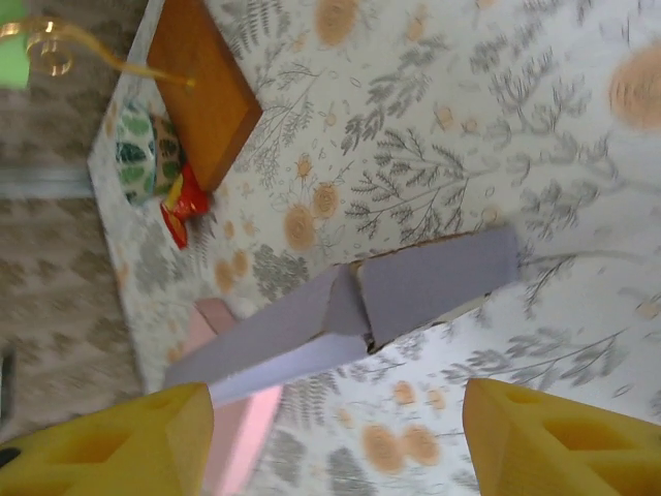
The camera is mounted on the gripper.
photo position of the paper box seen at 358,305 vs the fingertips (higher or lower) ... higher
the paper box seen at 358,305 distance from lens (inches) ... 5.4
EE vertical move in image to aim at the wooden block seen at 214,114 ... up
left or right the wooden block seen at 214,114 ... left
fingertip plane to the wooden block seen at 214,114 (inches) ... 14.0
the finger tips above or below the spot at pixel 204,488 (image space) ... above
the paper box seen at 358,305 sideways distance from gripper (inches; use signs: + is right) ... 0.3
